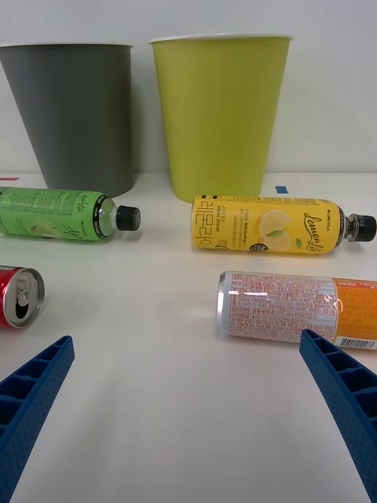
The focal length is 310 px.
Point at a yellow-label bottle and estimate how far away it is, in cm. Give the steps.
Location: (217, 222)
Edge pixels: (283, 252), (285, 198)
Size in the image = sqrt((285 - 283)**2 + (252 - 198)**2) = 54 px
Physical size ~ 6.1 cm
Depth = focal length * physical size / size in the image = 310 * 6.1 / 54 = 35.0 cm
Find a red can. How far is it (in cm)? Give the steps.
Location: (21, 295)
Edge pixels: (22, 267), (22, 327)
Size in the image = 327 - 267 = 60 px
Physical size ~ 5.3 cm
Depth = focal length * physical size / size in the image = 310 * 5.3 / 60 = 27.4 cm
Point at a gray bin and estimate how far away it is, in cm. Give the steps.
Location: (76, 114)
Edge pixels: (23, 120), (130, 119)
Size in the image = sqrt((130 - 23)**2 + (120 - 119)**2) = 107 px
Physical size ~ 16.6 cm
Depth = focal length * physical size / size in the image = 310 * 16.6 / 107 = 48.1 cm
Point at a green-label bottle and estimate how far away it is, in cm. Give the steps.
Location: (88, 215)
Edge pixels: (68, 238), (70, 190)
Size in the image = sqrt((70 - 68)**2 + (238 - 190)**2) = 48 px
Physical size ~ 6.1 cm
Depth = focal length * physical size / size in the image = 310 * 6.1 / 48 = 39.4 cm
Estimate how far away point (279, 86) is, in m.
0.438
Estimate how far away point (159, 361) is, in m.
0.241
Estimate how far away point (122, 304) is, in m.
0.300
